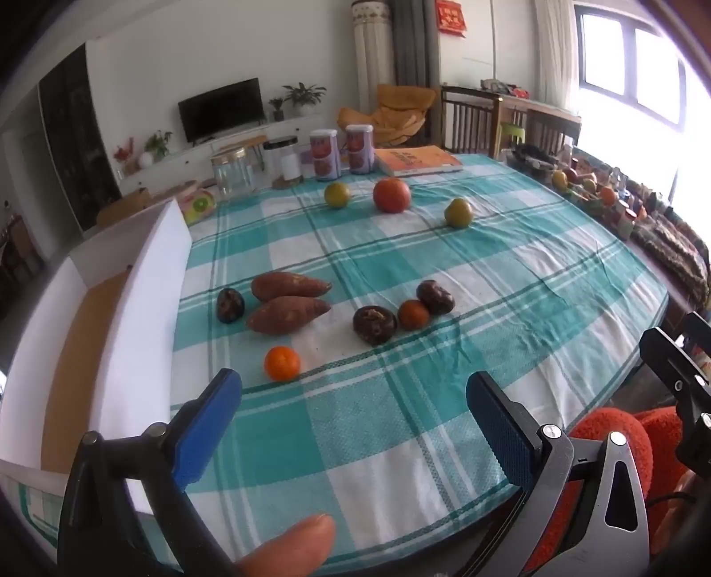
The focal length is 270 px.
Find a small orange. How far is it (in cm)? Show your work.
Location: (282, 363)
Endpoints: (282, 345), (282, 381)
Apparent size = 381 - 345 = 36 px
Actual size ≈ 3.3 cm
Depth = focal length * actual size / apparent size = 270 * 3.3 / 36 = 24.8 cm
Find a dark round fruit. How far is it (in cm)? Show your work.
Location: (373, 323)
Endpoints: (355, 312), (391, 335)
Apparent size = sqrt((391 - 355)^2 + (335 - 312)^2) = 43 px
Actual size ≈ 4.4 cm
Depth = focal length * actual size / apparent size = 270 * 4.4 / 43 = 27.6 cm
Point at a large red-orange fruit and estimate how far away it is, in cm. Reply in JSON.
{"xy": [391, 193], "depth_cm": 44.2}
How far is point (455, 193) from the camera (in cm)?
51.8
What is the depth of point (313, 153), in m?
0.57
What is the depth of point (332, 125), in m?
2.58
